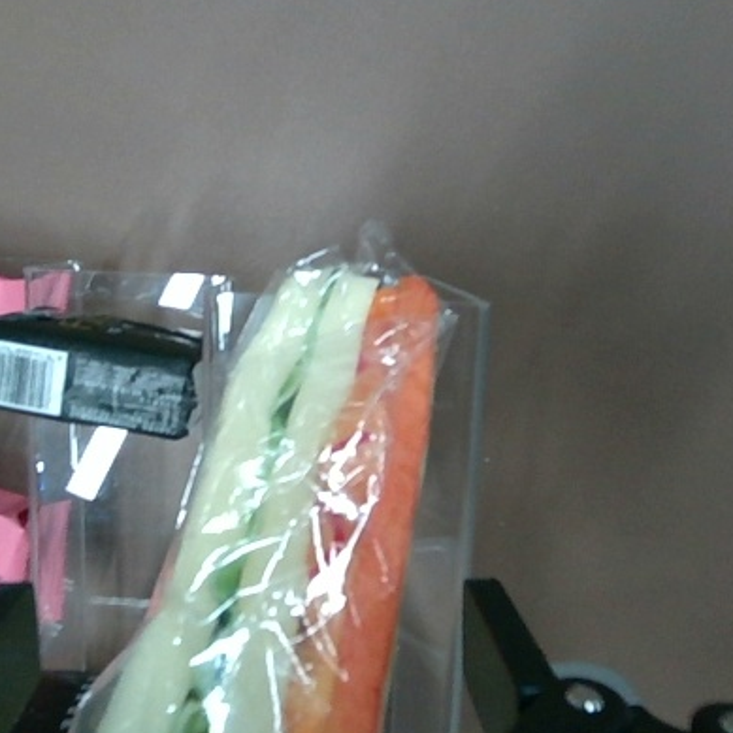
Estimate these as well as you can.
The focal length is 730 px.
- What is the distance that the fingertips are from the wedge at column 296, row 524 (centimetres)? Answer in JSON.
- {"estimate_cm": 2}
